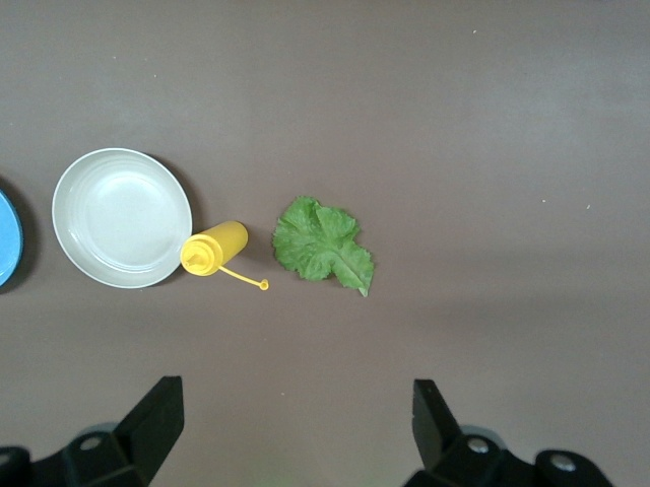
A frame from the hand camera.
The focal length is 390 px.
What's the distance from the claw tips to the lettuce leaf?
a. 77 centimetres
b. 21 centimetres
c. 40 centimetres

c.

